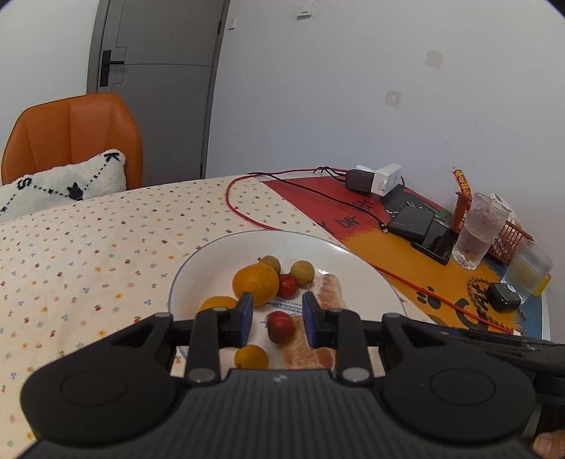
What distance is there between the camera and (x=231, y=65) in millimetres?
1376

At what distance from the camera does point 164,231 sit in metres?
0.321

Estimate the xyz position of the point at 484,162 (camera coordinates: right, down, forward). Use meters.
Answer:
(0.557, -0.201, 0.533)

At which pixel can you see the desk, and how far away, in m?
(88, 247), 0.262 m

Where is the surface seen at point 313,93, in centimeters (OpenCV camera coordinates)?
(13.7, -58.5, 96.1)

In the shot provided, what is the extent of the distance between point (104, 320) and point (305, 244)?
224mm

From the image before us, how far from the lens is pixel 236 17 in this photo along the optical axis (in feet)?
4.026

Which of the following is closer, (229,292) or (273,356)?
(273,356)

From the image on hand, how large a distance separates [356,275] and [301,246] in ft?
0.224

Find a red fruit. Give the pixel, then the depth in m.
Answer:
(281, 327), 0.197 m

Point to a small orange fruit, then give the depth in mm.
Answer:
(251, 357), 170 mm

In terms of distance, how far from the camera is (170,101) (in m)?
1.473

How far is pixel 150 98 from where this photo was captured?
1373 mm

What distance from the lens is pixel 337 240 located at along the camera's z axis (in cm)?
36.8

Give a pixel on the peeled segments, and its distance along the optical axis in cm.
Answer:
(328,290), 24.8 cm

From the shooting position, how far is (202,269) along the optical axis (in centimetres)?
23.2

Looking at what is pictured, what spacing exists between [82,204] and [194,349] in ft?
1.337

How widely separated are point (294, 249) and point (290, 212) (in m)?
0.138

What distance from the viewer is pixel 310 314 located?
0.115 m

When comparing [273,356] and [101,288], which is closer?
[273,356]

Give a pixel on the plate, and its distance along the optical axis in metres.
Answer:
(357,258), 0.278 metres

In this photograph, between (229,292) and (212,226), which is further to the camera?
(212,226)
